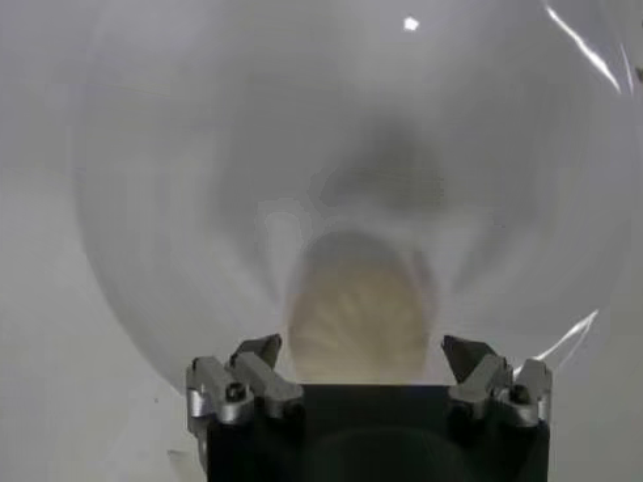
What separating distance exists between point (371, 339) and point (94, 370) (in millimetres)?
166

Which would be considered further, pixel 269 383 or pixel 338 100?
pixel 338 100

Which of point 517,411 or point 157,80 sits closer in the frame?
point 517,411

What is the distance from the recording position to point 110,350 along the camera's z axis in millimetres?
260

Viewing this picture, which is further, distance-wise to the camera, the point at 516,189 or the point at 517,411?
the point at 516,189

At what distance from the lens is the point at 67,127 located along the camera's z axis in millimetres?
248

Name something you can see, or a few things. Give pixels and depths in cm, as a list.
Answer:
- bun (358,321): 25.5 cm

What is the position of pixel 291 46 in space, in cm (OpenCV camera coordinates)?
(-1.7, -11.0, 24.4)

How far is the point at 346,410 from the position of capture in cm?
15.1

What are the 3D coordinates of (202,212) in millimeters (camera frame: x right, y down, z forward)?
(-69, -16, 253)

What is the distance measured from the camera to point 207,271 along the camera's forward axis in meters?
0.257

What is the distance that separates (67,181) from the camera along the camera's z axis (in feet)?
0.822

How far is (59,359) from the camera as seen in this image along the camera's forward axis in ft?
0.852

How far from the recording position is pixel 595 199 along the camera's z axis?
0.251 meters

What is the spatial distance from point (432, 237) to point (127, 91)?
19.1cm

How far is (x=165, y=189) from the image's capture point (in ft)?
0.818

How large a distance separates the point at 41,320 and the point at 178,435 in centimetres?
10.6

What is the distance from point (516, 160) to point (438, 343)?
0.122 metres
